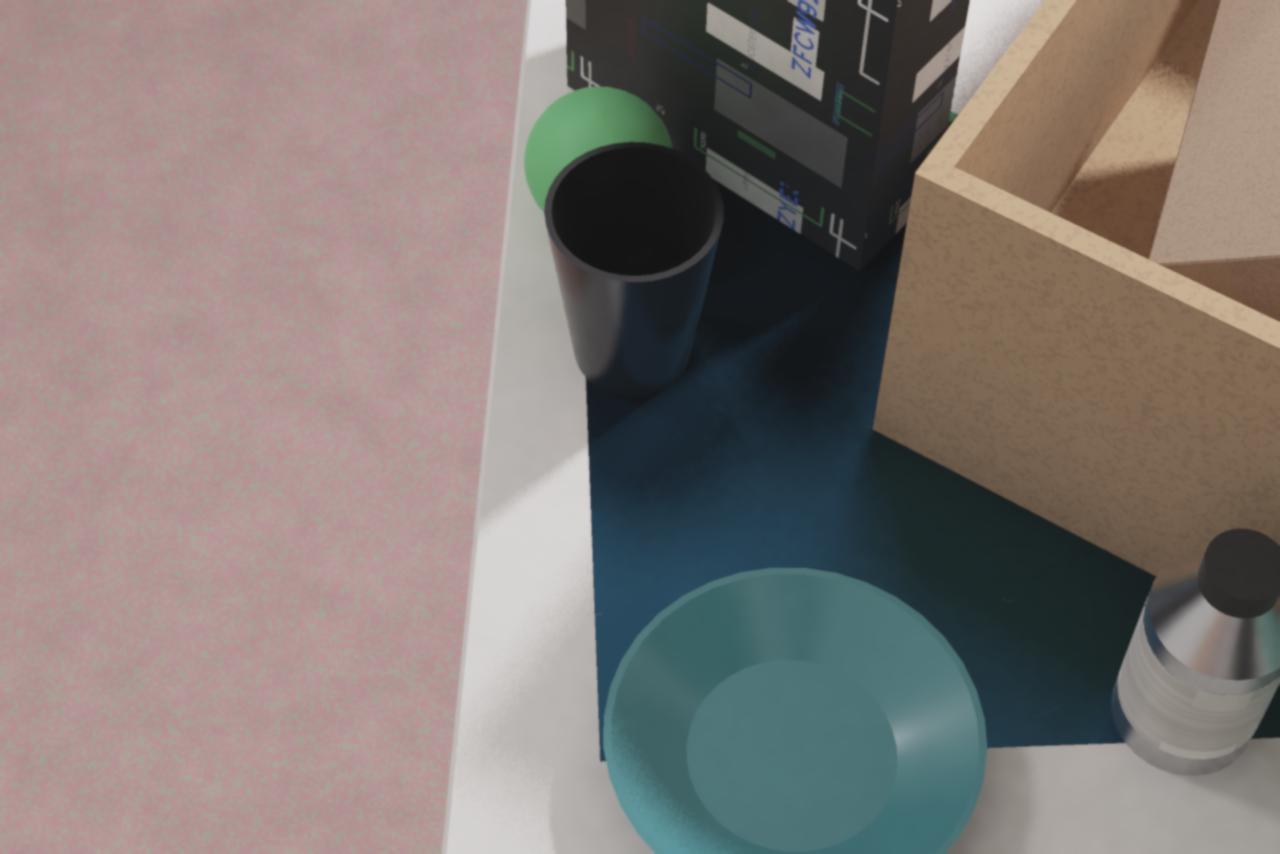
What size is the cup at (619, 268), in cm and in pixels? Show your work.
Real size ≈ 10.9 cm
Edges: (591, 382), (651, 143)
Size in pixels = √((651 - 591)² + (382 - 143)²) = 246 px
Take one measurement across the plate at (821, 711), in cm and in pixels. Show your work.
Real size ≈ 14.5 cm
Edges: (605, 711), (981, 711)
Size in pixels = 981 - 605 = 376 px
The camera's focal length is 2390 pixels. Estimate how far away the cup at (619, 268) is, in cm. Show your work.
Distance from the camera = focal length · real size / size in pixels = 2390 · 10.9 / 246 = 105.9 cm
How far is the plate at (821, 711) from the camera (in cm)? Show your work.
Distance from the camera = focal length · real size / size in pixels = 2390 · 14.5 / 376 = 92.2 cm
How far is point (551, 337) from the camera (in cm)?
104.9
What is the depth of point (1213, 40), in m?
1.001
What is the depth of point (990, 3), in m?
1.164
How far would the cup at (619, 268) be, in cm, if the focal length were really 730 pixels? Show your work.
Distance from the camera = focal length · real size / size in pixels = 730 · 10.9 / 246 = 32.3 cm
